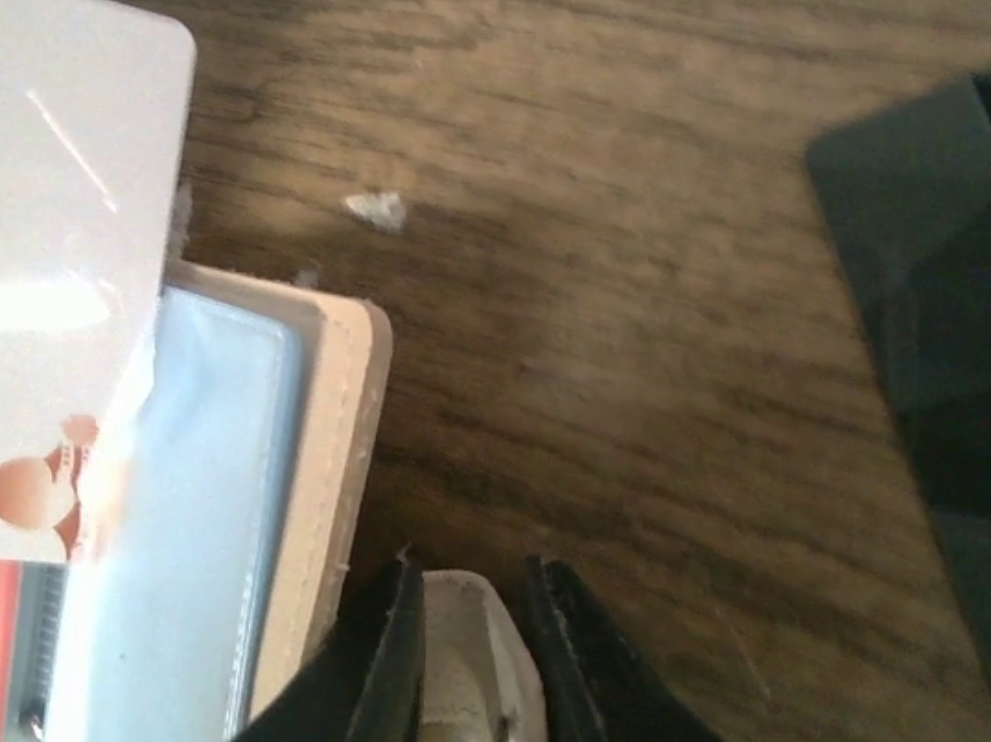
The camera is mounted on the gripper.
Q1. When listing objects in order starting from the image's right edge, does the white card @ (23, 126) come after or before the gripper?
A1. After

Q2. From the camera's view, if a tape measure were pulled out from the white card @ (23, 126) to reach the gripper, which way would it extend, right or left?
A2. Right

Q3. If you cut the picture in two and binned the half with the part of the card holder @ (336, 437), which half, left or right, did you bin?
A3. Left

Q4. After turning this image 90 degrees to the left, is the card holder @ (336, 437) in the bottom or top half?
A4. Bottom

